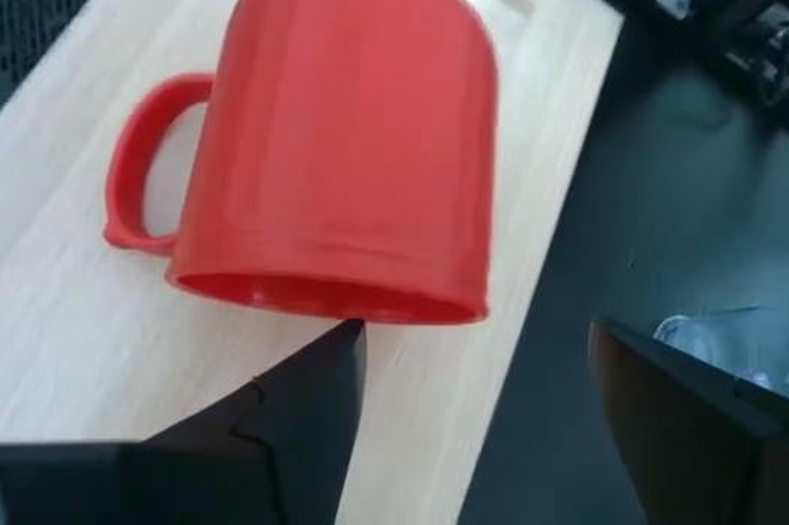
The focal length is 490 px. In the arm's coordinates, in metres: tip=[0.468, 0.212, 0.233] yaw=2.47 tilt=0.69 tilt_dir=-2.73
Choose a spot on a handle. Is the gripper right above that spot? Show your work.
Handle: pixel (183, 92)
Spot straight below the gripper: (389, 358)
Offset right in the picture ≈ -0.077 m
Offset up in the picture ≈ 0.086 m
Picture right, in the arm's axes = (cos(yaw), sin(yaw)) = (cos(2.47), sin(2.47)) = (-0.783, 0.622)
Picture up, in the arm's axes = (-sin(yaw), cos(yaw)) = (-0.622, -0.783)
Move = offset right × picture right + offset up × picture up = -0.077 × (-0.783, 0.622) + 0.086 × (-0.622, -0.783) = (0.007, -0.115) m
New position = tip + move = (0.468, 0.212) + (0.007, -0.115) = (0.475, 0.097) m
Distance to move = √(0.007² + (-0.115)²) = 0.115 m
Lined up (within 0.02 m)? 0.115 ≥ 0.02, so no
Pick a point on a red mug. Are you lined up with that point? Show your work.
Red mug: pixel (334, 225)
Spot straight below the gripper: (389, 358)
Offset right in the picture ≈ -0.035 m
Offset up in the picture ≈ 0.021 m
Picture right, in the arm's axes = (cos(yaw), sin(yaw)) = (cos(2.47), sin(2.47)) = (-0.783, 0.622)
Picture up, in the arm's axes = (-sin(yaw), cos(yaw)) = (-0.622, -0.783)
Move = offset right × picture right + offset up × picture up = -0.035 × (-0.783, 0.622) + 0.021 × (-0.622, -0.783) = (0.014, -0.038) m
New position = tip + move = (0.468, 0.212) + (0.014, -0.038) = (0.482, 0.174) m
Distance to move = √(0.014² + (-0.038)²) = 0.040 m
Lined up (within 0.02 m)? 0.040 ≥ 0.02, so no
